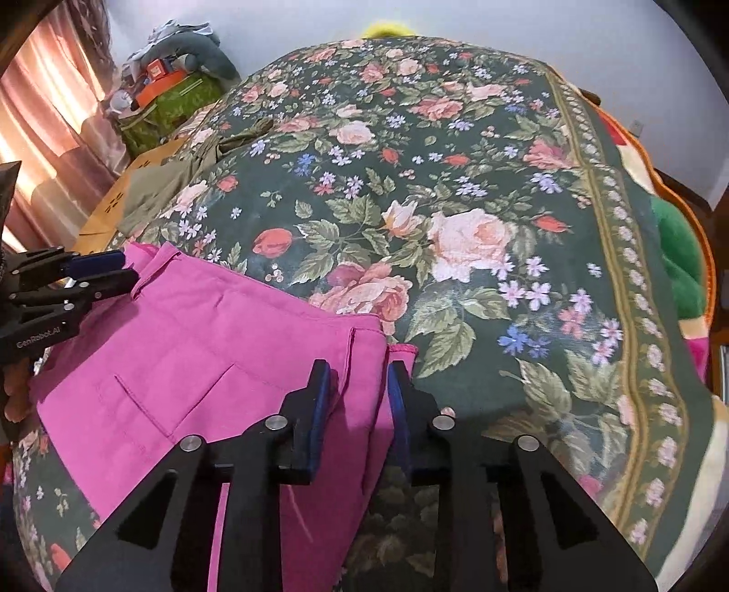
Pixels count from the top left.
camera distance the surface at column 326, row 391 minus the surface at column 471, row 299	-2 inches
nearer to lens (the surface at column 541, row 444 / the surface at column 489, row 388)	the surface at column 541, row 444
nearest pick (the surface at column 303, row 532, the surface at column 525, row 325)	the surface at column 303, row 532
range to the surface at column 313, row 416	3 inches
